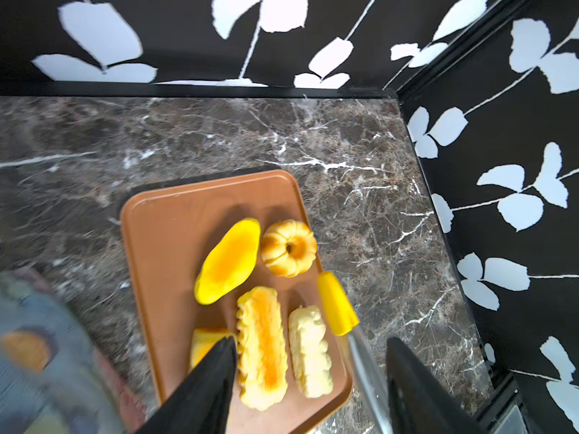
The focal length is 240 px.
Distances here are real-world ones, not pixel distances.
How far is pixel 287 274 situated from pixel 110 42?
38.3 centimetres

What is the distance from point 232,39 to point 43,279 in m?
0.377

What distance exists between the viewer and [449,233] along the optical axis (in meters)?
0.641

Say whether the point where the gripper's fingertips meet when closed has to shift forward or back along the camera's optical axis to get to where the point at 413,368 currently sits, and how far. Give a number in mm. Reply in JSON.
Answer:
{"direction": "back", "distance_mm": 21}

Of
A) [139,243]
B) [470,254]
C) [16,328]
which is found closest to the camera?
[16,328]

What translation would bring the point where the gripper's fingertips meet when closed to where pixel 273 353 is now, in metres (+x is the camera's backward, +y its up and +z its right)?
(-0.234, -0.122, -0.027)

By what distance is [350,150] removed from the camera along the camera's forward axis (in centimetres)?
52.9

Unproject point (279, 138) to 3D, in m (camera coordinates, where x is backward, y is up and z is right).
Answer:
(-0.465, 0.142, -0.019)

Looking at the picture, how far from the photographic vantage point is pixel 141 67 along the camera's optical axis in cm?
37.8

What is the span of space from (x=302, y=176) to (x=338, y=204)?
92mm

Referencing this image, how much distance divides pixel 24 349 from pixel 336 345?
378mm

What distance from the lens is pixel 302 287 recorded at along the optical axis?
1.380ft

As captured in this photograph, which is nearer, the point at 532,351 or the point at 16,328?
the point at 16,328

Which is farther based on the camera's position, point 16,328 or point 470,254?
point 470,254

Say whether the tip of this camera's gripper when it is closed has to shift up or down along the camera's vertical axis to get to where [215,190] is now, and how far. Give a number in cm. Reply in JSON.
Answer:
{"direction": "up", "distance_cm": 8.9}

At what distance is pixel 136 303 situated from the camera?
12.98 inches

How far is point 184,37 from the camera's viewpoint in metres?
0.350

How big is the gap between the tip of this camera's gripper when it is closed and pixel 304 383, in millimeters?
300

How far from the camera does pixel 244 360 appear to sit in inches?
12.59

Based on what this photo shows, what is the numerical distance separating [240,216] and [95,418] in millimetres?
258

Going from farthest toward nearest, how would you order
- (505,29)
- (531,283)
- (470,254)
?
(470,254) > (531,283) > (505,29)

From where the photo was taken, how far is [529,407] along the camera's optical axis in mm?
563

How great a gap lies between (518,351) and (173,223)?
0.800m

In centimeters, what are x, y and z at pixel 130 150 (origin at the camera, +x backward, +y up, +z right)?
(-36.5, 9.0, -22.8)

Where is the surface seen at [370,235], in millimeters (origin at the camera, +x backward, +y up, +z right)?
(-504, -37, 171)

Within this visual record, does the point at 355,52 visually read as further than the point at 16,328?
Yes

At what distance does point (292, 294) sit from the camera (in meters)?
0.412
